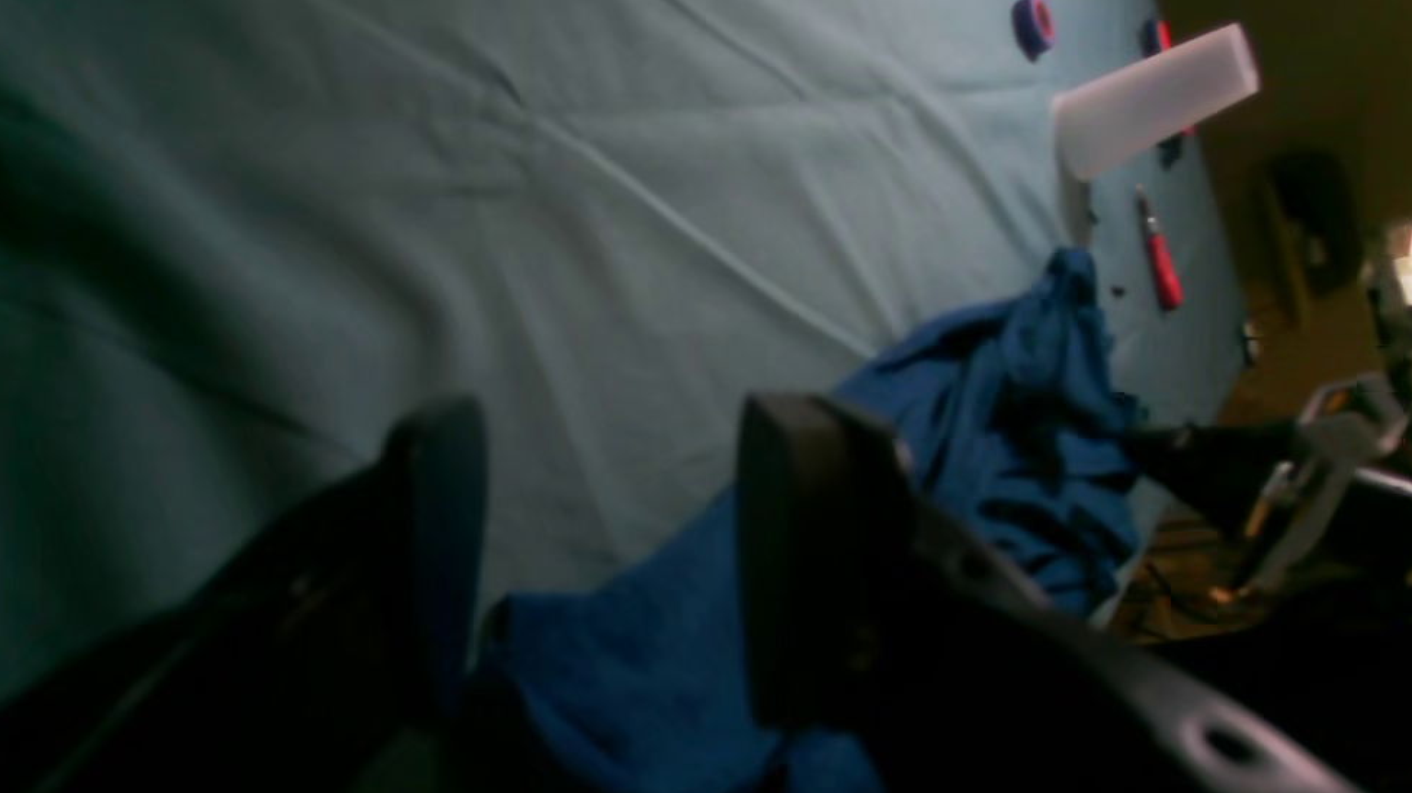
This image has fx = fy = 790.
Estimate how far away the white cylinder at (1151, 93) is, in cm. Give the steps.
Actual span ≈ 7.0 cm
Opposite edges: (1138, 61), (1169, 136)
Span in the image = sqrt((1169 - 1138)^2 + (136 - 61)^2) = 81 px
Distance = focal length * actual span / span in the image = 790 * 7.0 / 81 = 68.3 cm
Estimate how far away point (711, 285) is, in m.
0.355
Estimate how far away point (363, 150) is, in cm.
25.2
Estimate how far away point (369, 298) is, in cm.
24.4
